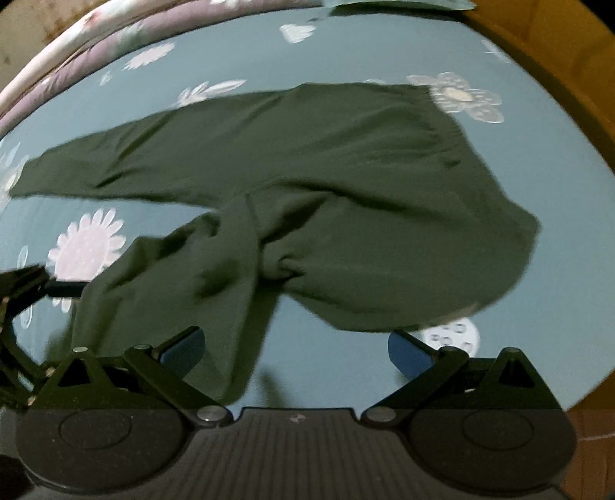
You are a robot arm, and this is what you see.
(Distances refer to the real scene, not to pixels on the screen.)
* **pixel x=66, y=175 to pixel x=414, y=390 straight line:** 52.2 centimeters.
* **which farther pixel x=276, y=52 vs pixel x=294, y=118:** Pixel x=276, y=52.
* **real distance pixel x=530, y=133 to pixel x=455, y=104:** 13.3 centimeters.
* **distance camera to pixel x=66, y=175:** 33.3 centimeters.
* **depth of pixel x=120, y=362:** 8.0 centimeters.
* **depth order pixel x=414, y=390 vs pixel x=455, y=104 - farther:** Pixel x=455, y=104.
